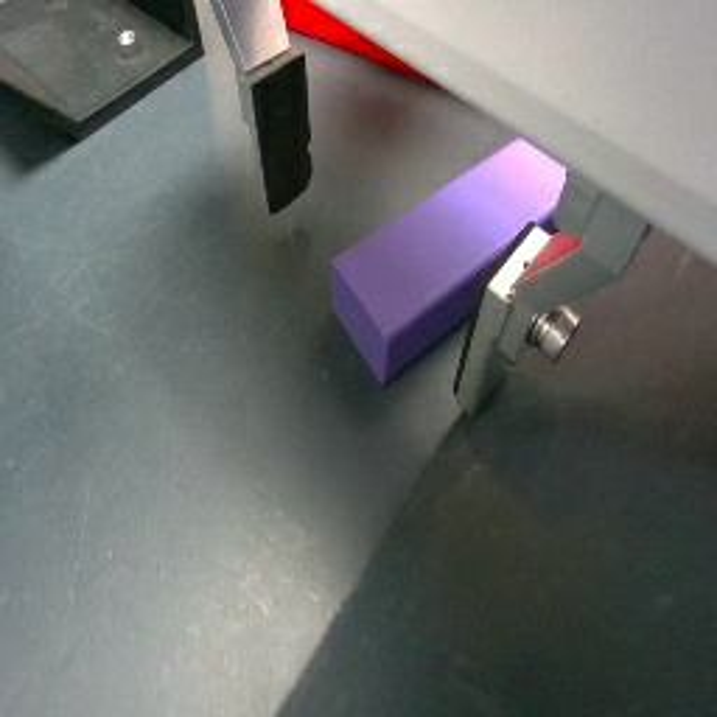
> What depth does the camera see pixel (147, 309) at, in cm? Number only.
16.6
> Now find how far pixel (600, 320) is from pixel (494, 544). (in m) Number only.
0.060
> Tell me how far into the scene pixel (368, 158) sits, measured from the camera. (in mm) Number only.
205
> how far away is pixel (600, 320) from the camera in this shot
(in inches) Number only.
4.7
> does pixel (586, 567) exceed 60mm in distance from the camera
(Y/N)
Y.
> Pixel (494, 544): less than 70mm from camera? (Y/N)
N.
